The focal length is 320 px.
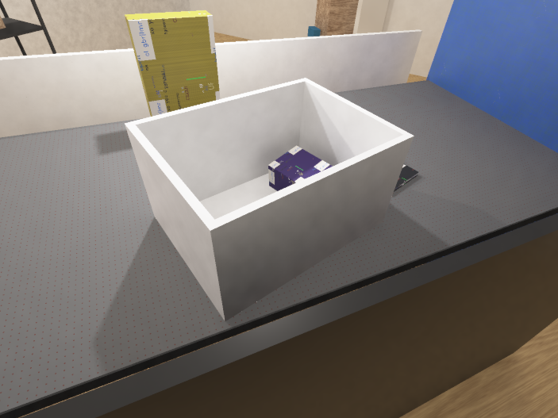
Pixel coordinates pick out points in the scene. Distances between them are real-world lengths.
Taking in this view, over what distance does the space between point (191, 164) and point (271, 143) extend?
201 mm

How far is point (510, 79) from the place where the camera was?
3.417ft

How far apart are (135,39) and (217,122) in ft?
1.12

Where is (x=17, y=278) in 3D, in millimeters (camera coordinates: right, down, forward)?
(-459, 121, 583)

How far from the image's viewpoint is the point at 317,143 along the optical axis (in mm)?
770

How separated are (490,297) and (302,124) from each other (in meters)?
0.53

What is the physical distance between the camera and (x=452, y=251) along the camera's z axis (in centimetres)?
68.7

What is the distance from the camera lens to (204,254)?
1.503 ft

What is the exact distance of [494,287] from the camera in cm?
44.6

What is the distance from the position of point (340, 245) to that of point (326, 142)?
248mm

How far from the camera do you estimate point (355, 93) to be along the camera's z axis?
3.982 feet

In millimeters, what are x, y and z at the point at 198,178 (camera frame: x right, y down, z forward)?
(-173, -65, 700)

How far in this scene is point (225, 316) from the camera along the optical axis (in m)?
0.52

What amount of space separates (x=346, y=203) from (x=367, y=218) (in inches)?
4.70

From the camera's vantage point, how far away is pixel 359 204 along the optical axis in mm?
588

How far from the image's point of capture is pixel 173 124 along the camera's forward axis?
59.4cm

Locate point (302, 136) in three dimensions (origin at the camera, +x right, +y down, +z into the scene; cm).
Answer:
(6.0, -18.3, 80.8)

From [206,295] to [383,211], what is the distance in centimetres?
39.6
